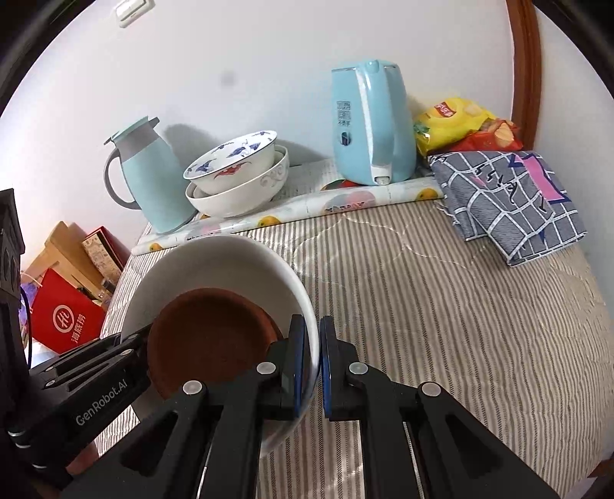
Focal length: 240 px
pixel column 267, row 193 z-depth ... 348 millimetres
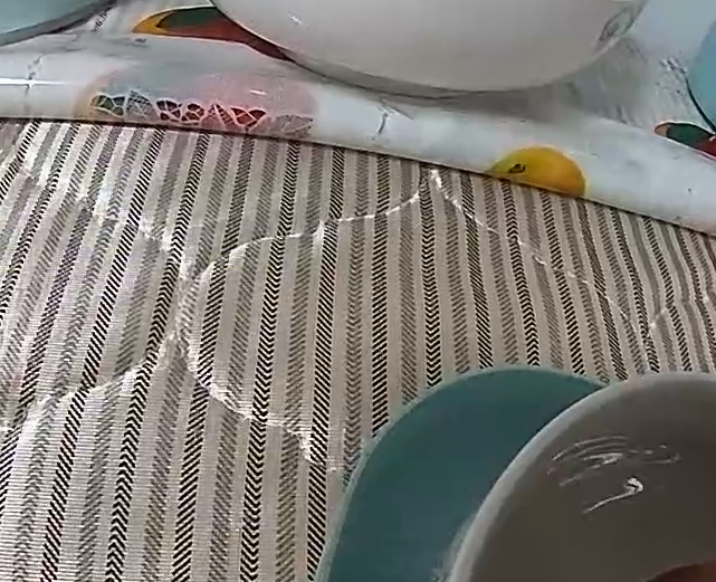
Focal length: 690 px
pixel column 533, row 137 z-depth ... 242 millimetres
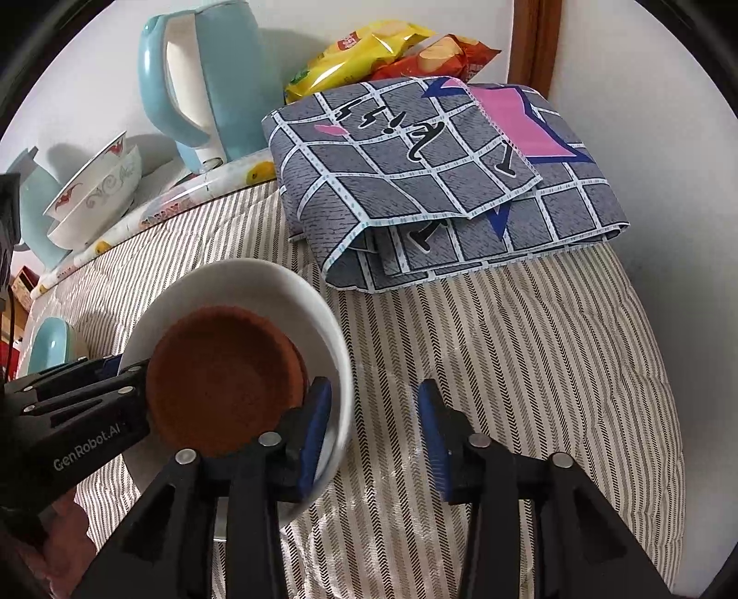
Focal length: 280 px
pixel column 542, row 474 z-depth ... 62 millimetres
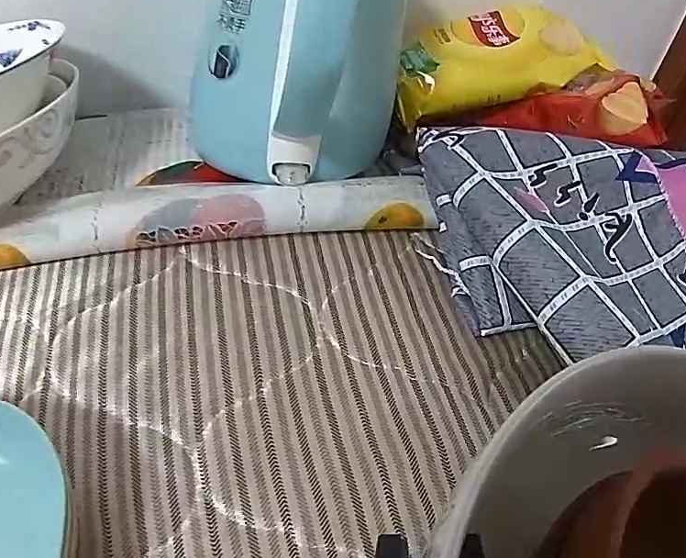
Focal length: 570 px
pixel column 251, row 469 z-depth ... 236 millimetres
